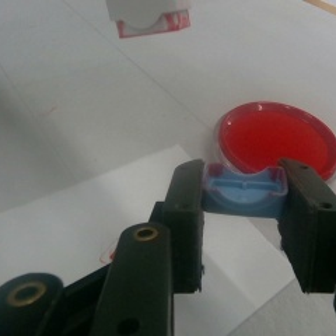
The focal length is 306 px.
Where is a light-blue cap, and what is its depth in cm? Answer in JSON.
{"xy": [244, 188], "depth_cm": 8.0}
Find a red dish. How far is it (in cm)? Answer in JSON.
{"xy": [280, 137], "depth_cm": 19.1}
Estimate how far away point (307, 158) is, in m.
0.181
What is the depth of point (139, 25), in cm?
10.0
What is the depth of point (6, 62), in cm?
23.8
